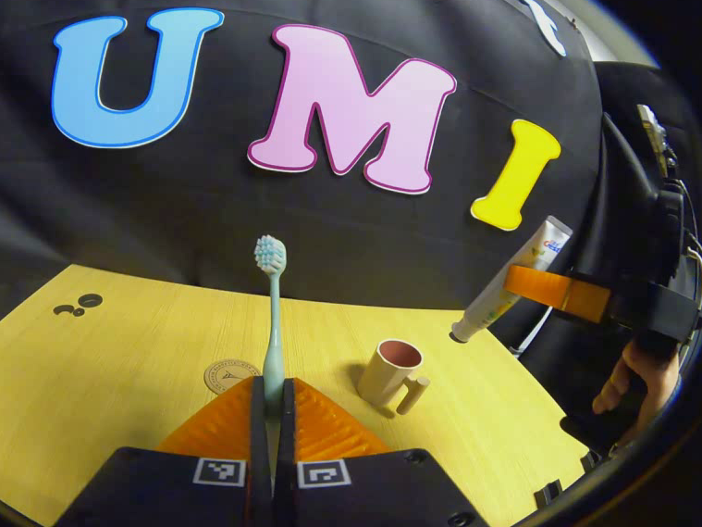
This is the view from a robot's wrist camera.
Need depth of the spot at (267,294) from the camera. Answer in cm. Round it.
69
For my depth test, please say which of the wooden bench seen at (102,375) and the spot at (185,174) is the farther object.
spot at (185,174)
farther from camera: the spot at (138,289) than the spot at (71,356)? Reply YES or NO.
YES
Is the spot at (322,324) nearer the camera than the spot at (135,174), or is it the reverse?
spot at (135,174)
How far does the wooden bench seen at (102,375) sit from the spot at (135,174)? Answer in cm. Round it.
40
